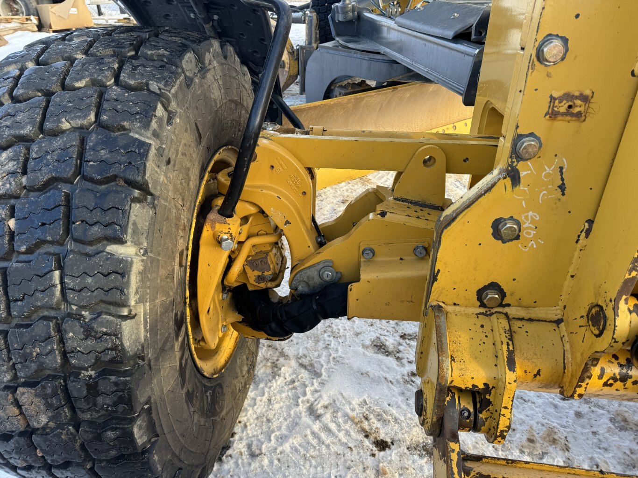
Tell me if the wheel rim at (195, 328) is nearer to the camera than 70cm.
1: No
2: Yes
-> 1
What's the spatial distance between the hydraulic hose at (290, 310) and the wheel rim at (195, 328)?
1: 55cm
2: 14cm
3: 107cm
4: 28cm
-> 4
how far away is the hydraulic hose at (290, 310) from the camera in this shot
1: 172cm
2: 84cm
-> 1
